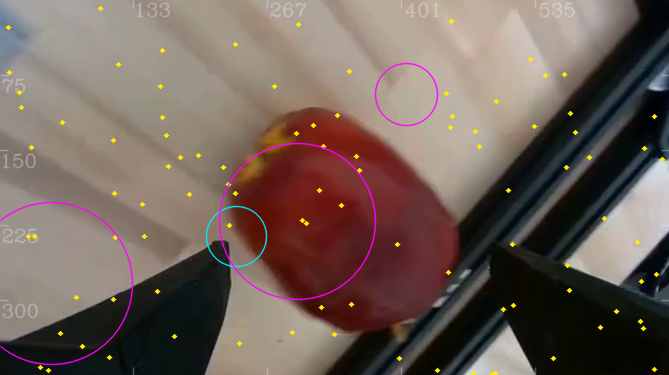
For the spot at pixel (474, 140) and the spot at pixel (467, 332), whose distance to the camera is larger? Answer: That's the spot at pixel (467, 332).
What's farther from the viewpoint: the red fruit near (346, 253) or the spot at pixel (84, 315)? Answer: The red fruit near (346, 253) is the farther one.
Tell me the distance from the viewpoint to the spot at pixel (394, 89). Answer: The depth is 183 mm.
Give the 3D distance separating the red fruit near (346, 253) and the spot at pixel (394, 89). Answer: Around 91 mm, point to point.
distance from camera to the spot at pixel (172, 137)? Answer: 154 mm.
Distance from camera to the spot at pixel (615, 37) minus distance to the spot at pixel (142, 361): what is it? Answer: Around 164 mm, I think.
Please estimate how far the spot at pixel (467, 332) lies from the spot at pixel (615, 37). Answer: Estimated: 201 mm.
